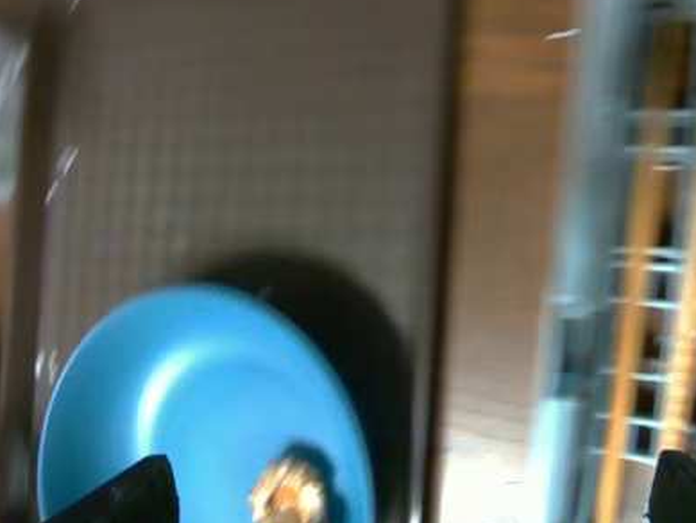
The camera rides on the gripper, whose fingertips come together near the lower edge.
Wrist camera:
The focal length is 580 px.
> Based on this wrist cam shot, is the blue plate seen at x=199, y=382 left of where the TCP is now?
Yes
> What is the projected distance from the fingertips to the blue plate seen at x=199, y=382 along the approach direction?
8.3 inches
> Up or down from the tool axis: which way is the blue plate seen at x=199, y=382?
Down
